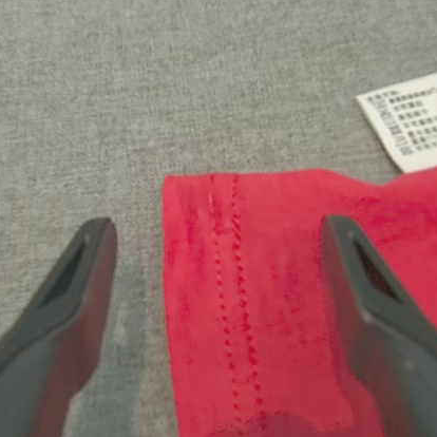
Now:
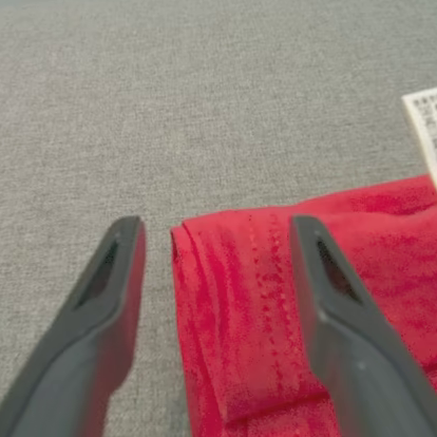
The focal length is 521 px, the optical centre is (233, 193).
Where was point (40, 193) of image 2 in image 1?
out of view
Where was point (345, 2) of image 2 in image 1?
out of view
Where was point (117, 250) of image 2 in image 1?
on the gripper
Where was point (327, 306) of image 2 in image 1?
on the gripper
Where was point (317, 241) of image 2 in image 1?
on the gripper
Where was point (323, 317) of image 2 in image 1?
on the gripper
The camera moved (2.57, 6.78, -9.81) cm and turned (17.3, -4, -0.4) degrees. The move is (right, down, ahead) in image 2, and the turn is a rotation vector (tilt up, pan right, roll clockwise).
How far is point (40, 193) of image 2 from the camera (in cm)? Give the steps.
Match in image 1: out of view, so can't triangulate
Estimated depth ≈ 20.5 cm
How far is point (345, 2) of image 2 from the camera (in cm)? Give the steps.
Match in image 1: out of view, so can't triangulate
Estimated depth ≈ 31.0 cm
